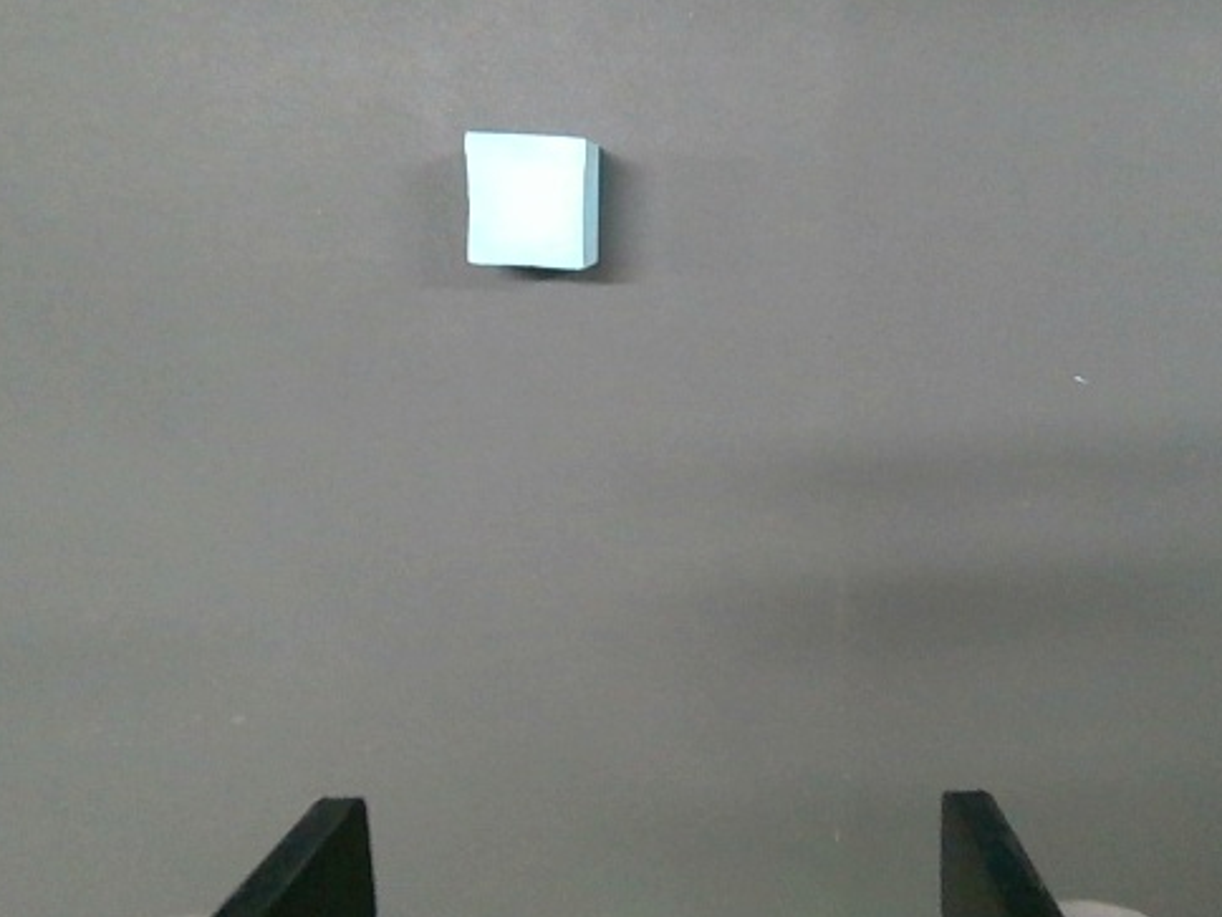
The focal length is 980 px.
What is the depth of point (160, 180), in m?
0.53
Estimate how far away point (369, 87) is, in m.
0.52
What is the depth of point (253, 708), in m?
0.61
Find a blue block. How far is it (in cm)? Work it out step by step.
Pixel: (531, 205)
Opposite edges: (530, 272), (536, 136)
Size in pixels = sqrt((536 - 530)^2 + (272 - 136)^2) = 136 px
Physical size ≈ 6.5 cm
Depth = focal length * physical size / size in pixels = 980 * 6.5 / 136 = 46.8 cm
